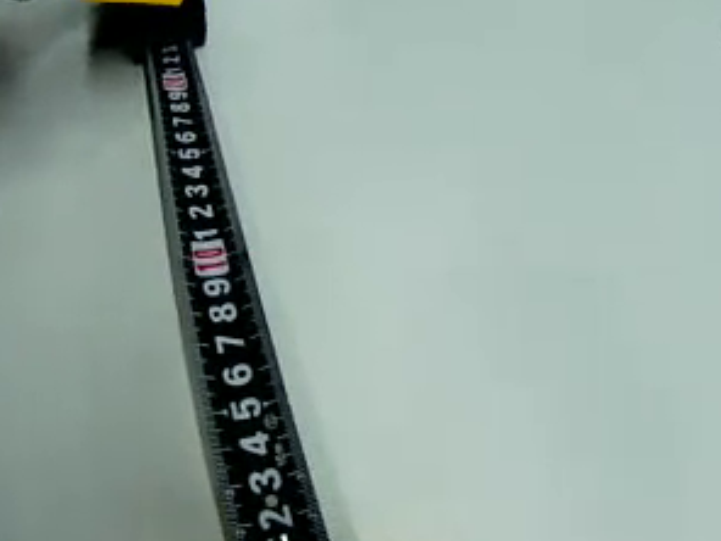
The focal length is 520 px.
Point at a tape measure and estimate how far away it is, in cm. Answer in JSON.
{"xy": [271, 512], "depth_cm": 11.7}
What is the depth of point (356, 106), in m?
0.200
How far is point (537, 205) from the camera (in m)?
0.173
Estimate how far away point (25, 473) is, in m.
0.143
